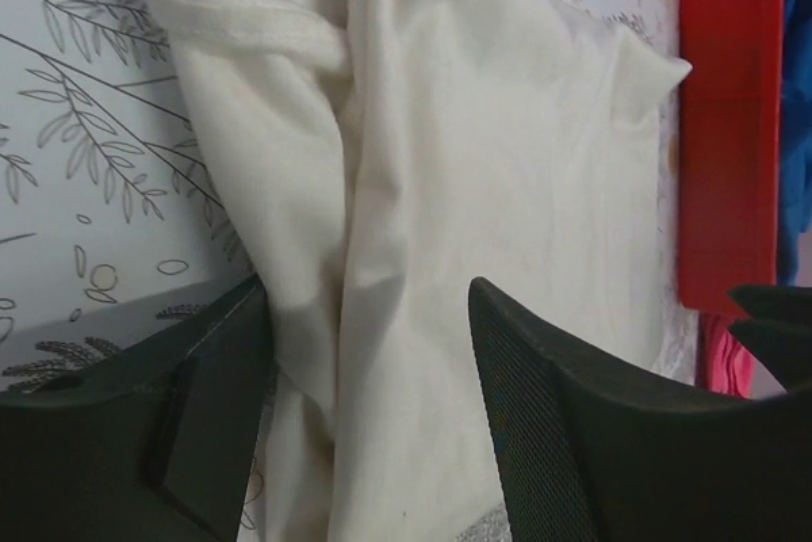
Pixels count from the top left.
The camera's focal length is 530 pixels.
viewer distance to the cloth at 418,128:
0.16 m
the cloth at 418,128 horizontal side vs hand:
right
